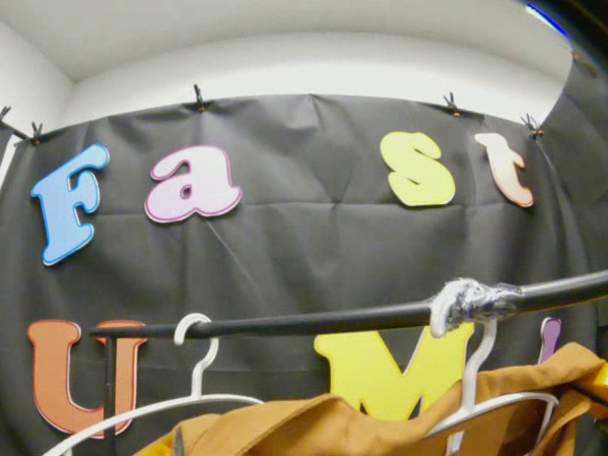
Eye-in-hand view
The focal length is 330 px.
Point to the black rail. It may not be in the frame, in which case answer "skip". <318, 321>
